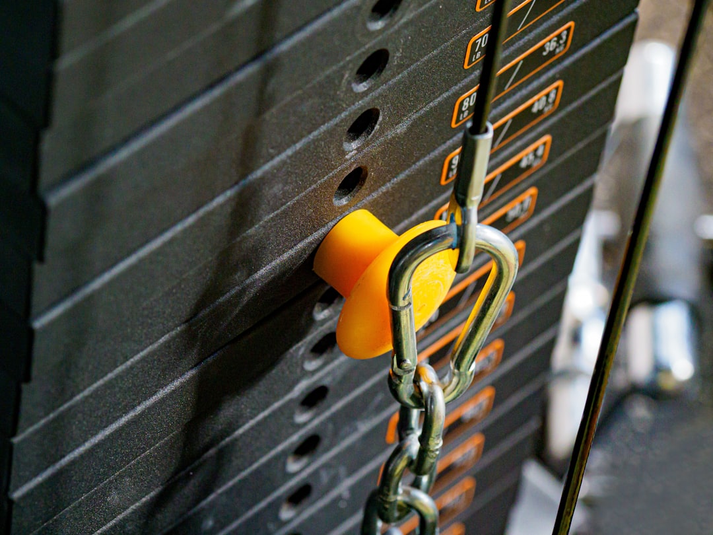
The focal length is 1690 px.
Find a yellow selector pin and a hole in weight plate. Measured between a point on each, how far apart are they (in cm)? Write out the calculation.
Yellow selector pin: pixel (369, 275), depth ≈ 66.8 cm
Hole in weight plate: pixel (370, 70), depth ≈ 64.5 cm
Gap in the image plane ≈ 7.8 cm
Depth gap = 66.8 − 64.5 = 2.3 cm
Distance = √(gap in the image plane² + depth gap²) = √(7.8² + 2.3²) = 8.1 cm
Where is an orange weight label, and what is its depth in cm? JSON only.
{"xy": [517, 70], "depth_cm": 72.5}
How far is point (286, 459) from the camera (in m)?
0.793
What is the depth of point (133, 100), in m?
0.553
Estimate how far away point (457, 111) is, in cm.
70.6
